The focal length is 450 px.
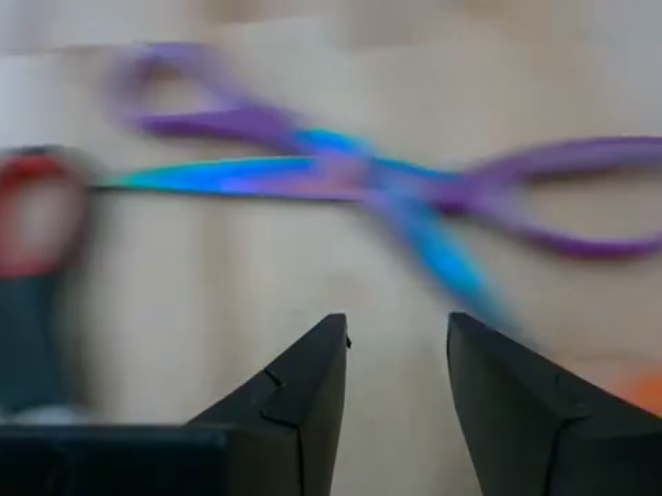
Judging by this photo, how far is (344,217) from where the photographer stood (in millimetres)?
147

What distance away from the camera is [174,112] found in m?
0.162

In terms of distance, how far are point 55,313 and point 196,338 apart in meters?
0.044

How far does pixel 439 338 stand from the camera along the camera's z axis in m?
0.134

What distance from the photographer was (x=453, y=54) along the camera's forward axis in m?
0.163

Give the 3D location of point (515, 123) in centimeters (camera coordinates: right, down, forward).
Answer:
(6.5, -4.4, 15.3)

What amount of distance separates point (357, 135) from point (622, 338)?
107mm

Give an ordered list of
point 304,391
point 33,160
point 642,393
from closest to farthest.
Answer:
point 304,391 < point 642,393 < point 33,160

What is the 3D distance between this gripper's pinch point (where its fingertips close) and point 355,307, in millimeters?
31

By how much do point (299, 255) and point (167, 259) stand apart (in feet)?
0.141

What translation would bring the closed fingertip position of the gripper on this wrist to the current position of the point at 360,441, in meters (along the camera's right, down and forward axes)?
(-0.008, 0.036, 0.019)

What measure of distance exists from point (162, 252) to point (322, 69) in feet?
0.282

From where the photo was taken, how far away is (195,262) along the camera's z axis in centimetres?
14.6

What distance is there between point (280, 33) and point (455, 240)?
10.2 centimetres

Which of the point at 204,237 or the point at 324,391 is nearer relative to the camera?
the point at 324,391

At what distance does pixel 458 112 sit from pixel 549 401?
0.386ft

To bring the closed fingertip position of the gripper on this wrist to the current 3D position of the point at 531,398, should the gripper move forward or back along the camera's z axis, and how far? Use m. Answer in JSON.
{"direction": "back", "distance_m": 0.045}

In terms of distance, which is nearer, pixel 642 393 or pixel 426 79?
pixel 642 393

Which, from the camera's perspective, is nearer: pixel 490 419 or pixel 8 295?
pixel 490 419

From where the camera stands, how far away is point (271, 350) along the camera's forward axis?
137mm

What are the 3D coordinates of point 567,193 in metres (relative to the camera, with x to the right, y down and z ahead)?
(0.079, -0.018, 0.144)

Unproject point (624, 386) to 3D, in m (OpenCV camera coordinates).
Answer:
(0.087, 0.041, 0.126)

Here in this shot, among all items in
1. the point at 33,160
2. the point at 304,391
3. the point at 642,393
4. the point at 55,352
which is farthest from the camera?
the point at 33,160

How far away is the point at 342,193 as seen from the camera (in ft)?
0.480

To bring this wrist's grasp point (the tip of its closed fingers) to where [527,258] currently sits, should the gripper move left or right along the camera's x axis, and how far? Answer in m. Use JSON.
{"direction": "right", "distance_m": 0.046}

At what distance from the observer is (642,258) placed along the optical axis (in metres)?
0.136

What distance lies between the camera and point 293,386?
0.069 m
